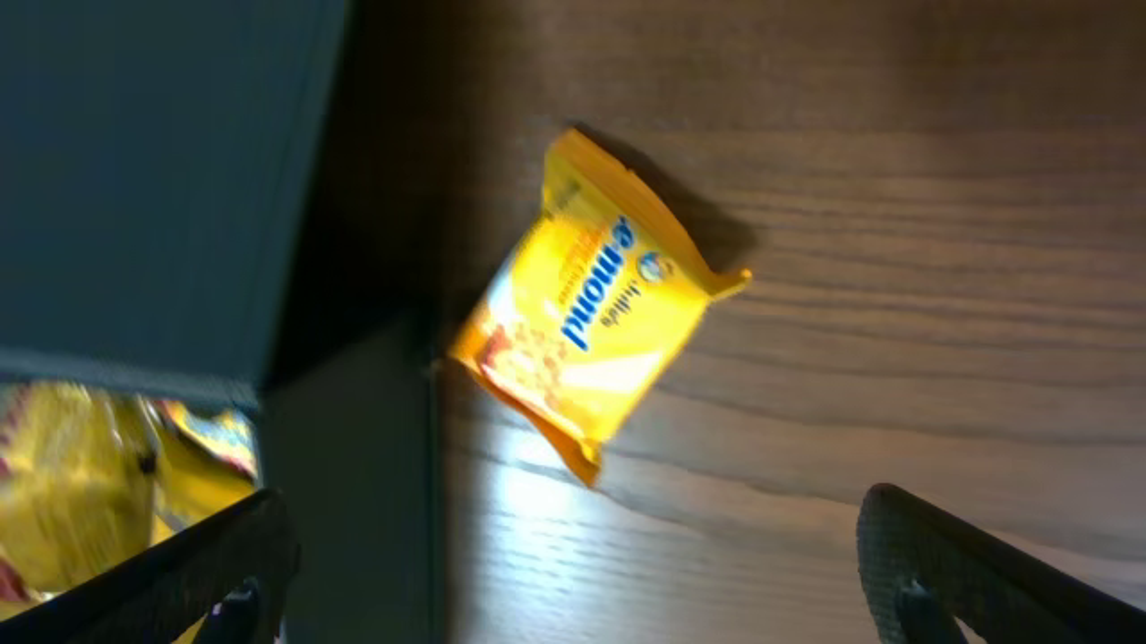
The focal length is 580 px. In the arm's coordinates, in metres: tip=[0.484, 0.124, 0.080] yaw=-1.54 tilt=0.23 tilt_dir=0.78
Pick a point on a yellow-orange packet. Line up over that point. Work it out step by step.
Yellow-orange packet: pixel (579, 328)
Where the gripper would land: (606, 387)
Gap right in the image ≈ -0.008 m
Gap up in the image ≈ 0.016 m
Image right, in the arm's axes = (cos(yaw), sin(yaw)) = (cos(-1.54), sin(-1.54)) = (0.031, -1.000)
Image up, in the arm's axes = (-sin(yaw), cos(yaw)) = (1.000, 0.031)
Move = gap right × image right + gap up × image up = -0.008 × (0.031, -1.000) + 0.016 × (1.000, 0.031) = (0.016, 0.008) m
New position = tip + move = (0.484, 0.124) + (0.016, 0.008) = (0.500, 0.132) m
Distance to move = √(0.016² + 0.008²) = 0.018 m
Lined up to begin with (within 0.02 m)? 0.018 < 0.02, so yes
